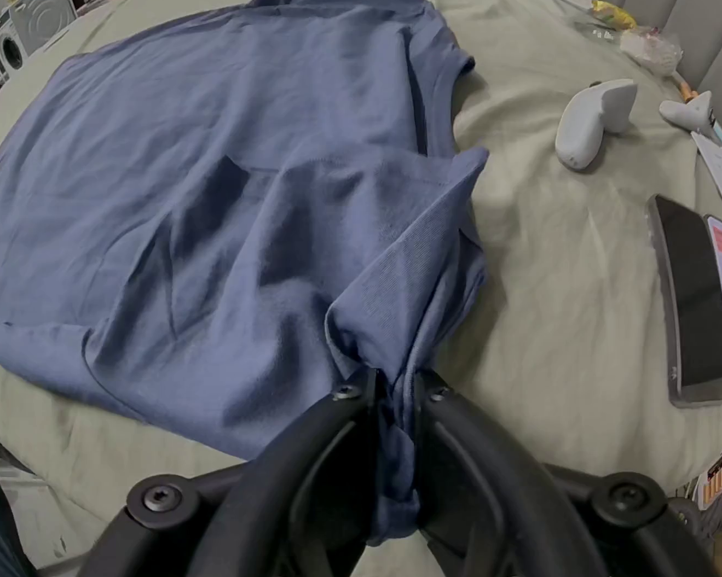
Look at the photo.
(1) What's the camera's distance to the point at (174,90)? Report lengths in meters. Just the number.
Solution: 0.222
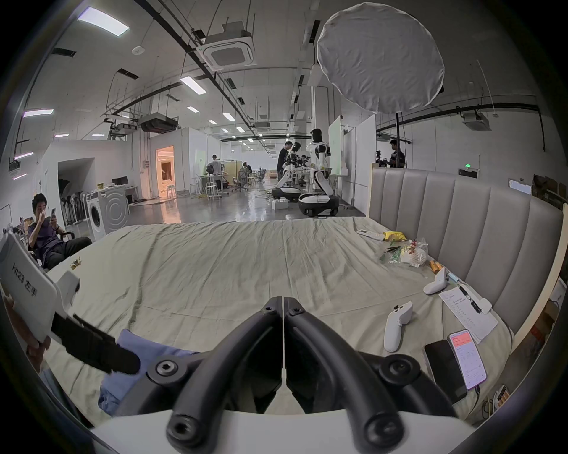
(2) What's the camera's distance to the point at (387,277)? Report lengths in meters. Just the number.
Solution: 0.456
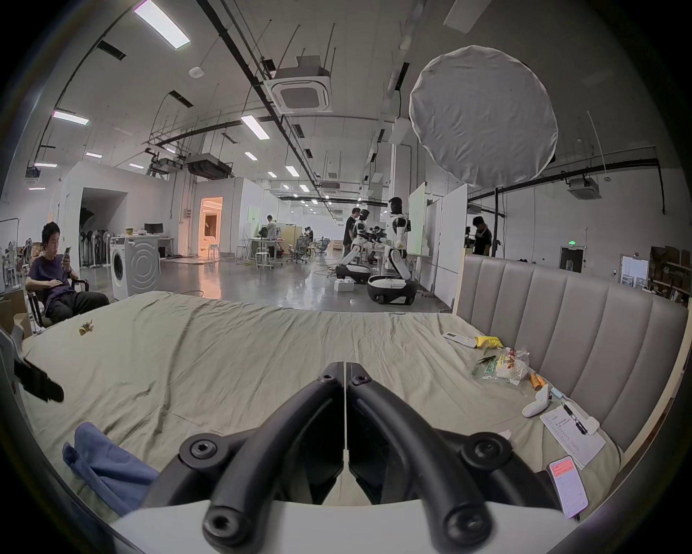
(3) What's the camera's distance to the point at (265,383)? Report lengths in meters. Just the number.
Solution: 0.444
